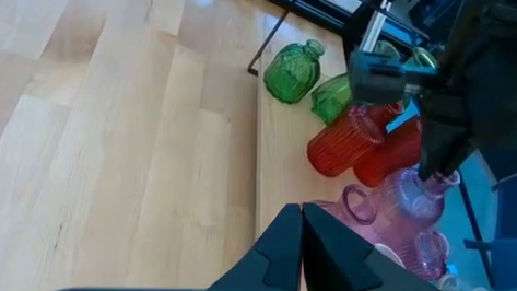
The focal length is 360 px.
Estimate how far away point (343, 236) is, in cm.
8.0
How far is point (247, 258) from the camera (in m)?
0.069
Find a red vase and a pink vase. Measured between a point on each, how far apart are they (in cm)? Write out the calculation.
Red vase: pixel (339, 147), depth ≈ 43.6 cm
Pink vase: pixel (353, 208), depth ≈ 30.3 cm
Offset in the image plane ≈ 5.8 cm
Depth offset = 43.6 - 30.3 = 13.3 cm
Straight-line distance = sqrt(offset in the image plane^2 + depth offset^2) = sqrt(5.8^2 + 13.3^2) = 14.5 cm
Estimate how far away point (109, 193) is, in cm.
36.1
